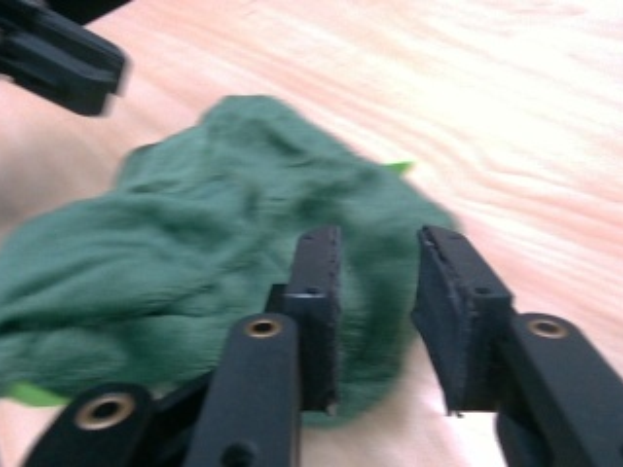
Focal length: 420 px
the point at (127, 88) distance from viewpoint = 35 centimeters
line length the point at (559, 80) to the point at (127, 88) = 32 centimeters
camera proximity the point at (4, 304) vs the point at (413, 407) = the point at (4, 304)
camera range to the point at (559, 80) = 24 centimeters
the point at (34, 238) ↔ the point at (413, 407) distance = 15 centimeters
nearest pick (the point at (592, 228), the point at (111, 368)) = the point at (111, 368)
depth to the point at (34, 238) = 16 centimeters
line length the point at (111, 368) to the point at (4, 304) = 4 centimeters
